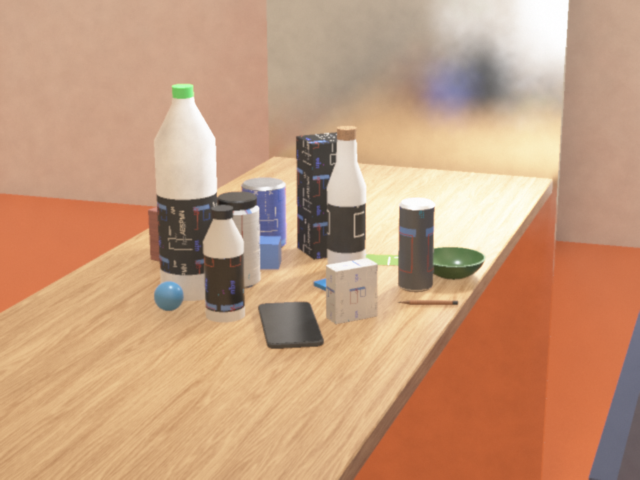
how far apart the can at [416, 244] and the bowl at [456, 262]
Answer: Close to 0.15m.
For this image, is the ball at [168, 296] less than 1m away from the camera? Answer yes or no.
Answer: No
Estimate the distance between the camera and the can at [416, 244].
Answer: I'd estimate 1.74m.
